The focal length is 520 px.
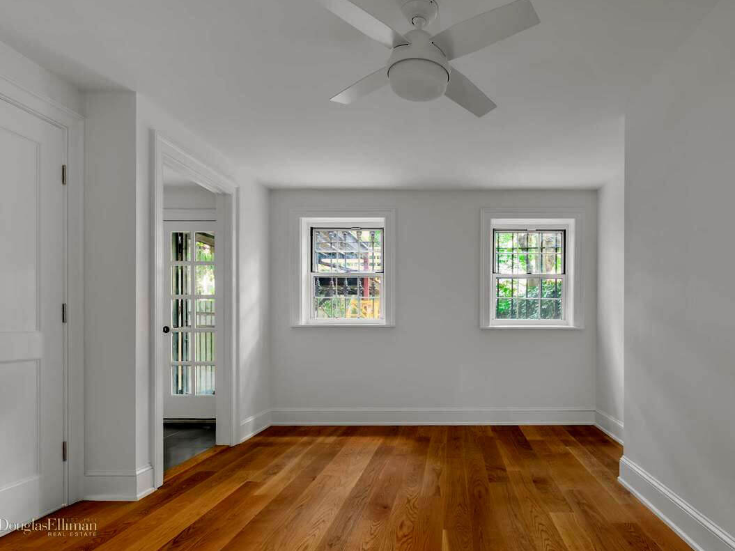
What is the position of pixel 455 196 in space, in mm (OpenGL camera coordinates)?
(911, 809, -5325)

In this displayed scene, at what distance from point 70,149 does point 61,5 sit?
3.27 ft

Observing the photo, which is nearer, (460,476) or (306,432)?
(460,476)

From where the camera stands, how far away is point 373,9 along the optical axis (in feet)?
6.86

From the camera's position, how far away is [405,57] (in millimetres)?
1970

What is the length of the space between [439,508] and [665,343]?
4.98 feet

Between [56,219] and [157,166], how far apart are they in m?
0.66

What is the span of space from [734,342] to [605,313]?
2.98 meters

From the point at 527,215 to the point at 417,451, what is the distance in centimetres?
260

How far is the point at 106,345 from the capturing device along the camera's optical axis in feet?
9.83

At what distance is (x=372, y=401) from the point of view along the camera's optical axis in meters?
5.29

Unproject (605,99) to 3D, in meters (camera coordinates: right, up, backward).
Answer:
(1.38, 1.02, -2.99)

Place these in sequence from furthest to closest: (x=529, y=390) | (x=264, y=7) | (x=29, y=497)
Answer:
(x=529, y=390), (x=29, y=497), (x=264, y=7)

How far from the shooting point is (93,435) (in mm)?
2984

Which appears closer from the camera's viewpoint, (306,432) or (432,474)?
(432,474)

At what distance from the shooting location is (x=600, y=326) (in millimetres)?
5060

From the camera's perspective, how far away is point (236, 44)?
2387mm

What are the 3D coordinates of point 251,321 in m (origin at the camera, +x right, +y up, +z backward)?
(-1.06, -0.42, -4.77)

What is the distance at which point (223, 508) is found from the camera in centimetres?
297

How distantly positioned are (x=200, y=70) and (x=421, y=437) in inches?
138

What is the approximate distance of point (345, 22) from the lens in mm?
2188

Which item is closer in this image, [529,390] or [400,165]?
[400,165]

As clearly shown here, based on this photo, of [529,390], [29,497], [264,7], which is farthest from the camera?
[529,390]
